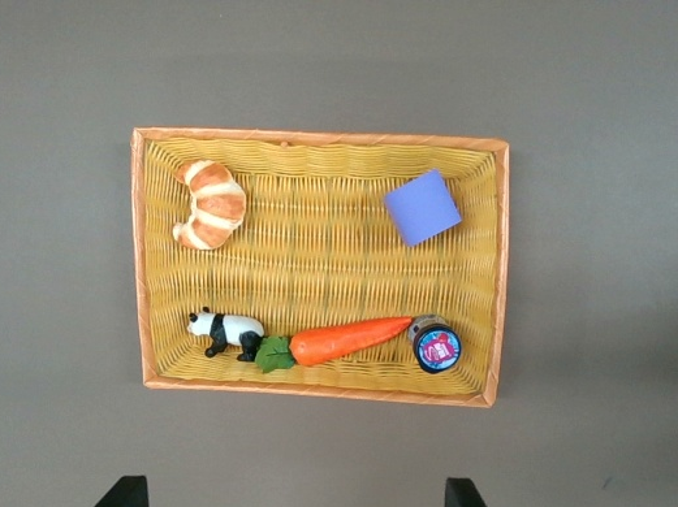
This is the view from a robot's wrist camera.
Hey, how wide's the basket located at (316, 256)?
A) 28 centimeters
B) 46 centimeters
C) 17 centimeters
A

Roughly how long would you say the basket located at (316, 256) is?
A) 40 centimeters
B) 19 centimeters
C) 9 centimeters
A

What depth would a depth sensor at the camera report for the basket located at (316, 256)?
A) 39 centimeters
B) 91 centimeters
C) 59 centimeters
C

